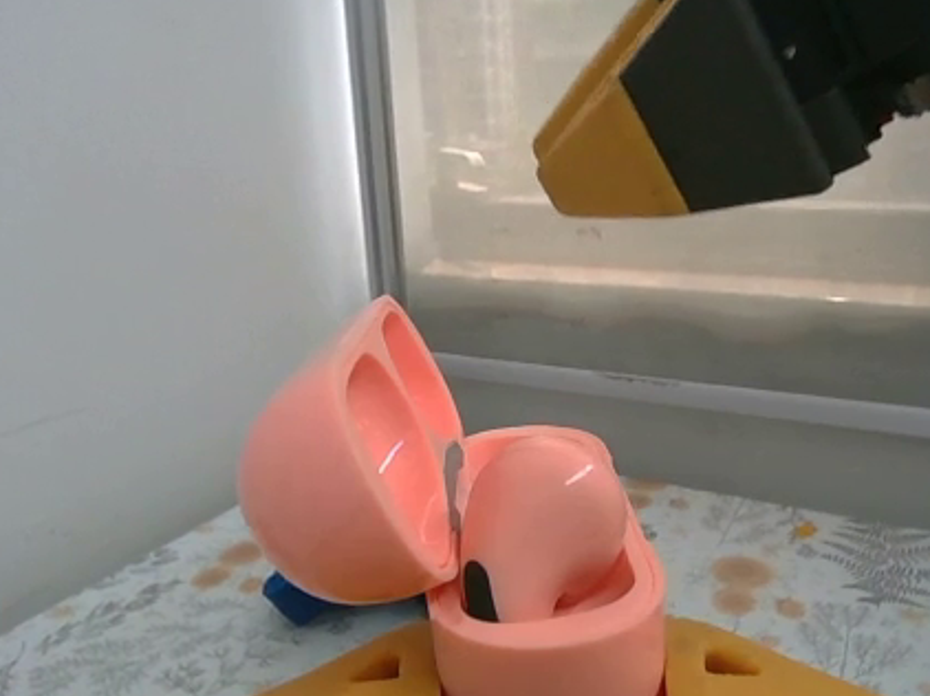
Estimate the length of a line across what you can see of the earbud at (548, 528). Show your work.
Actual size ≈ 1.5 cm
Edge pixels: (461, 528), (624, 528)
Size in the image = 624 - 461 = 163 px
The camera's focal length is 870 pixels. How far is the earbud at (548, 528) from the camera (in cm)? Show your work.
Distance from the camera = focal length · actual size / size in the image = 870 · 1.5 / 163 = 8.0 cm
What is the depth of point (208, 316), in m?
0.799
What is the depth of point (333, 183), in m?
0.920
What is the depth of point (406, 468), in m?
0.084
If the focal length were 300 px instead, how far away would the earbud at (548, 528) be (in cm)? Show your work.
Distance from the camera = focal length · actual size / size in the image = 300 · 1.5 / 163 = 2.8 cm
